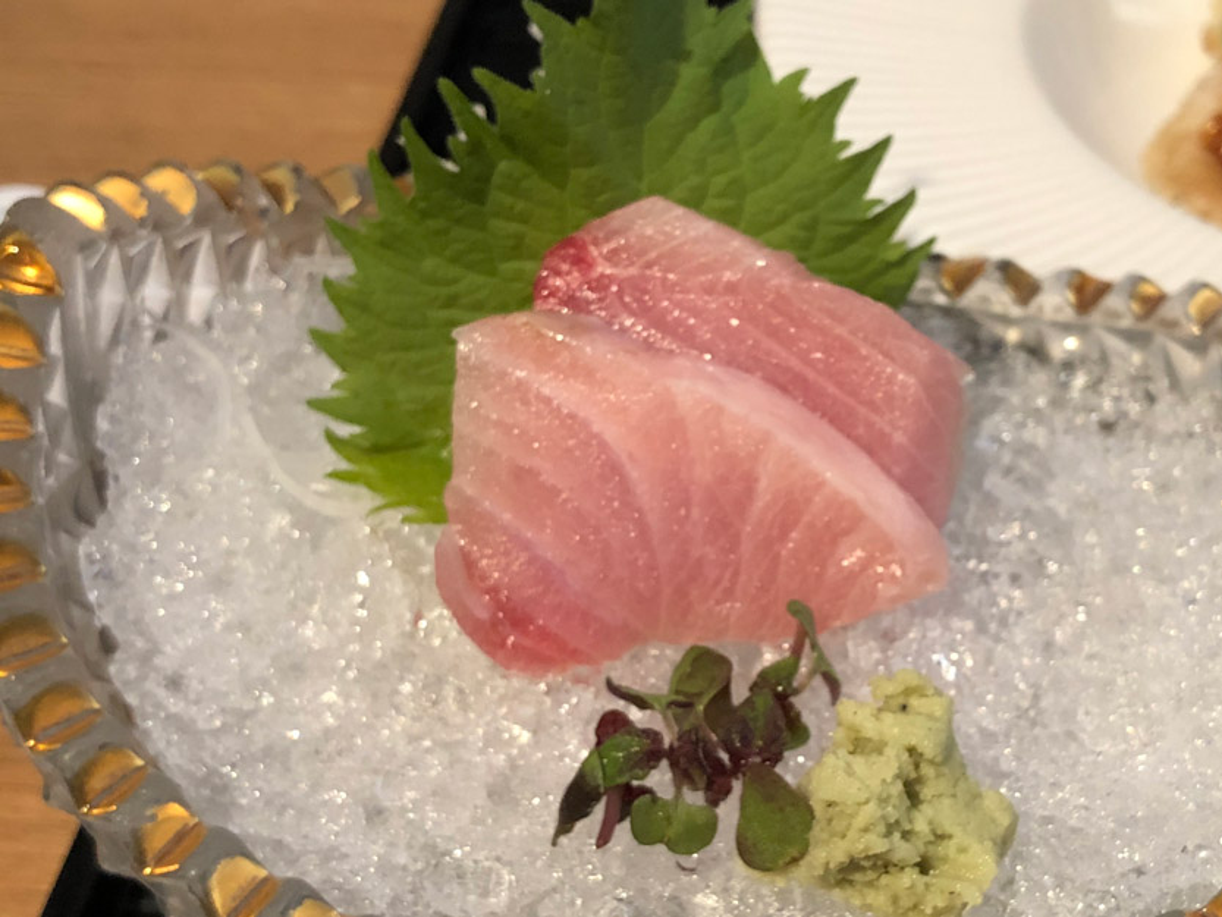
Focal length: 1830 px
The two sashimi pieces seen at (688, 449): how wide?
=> approx. 0.065 m
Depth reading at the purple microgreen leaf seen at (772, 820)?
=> approx. 0.194 m
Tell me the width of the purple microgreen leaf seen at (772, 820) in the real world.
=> approx. 0.008 m
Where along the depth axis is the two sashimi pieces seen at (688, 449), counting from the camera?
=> approx. 0.223 m
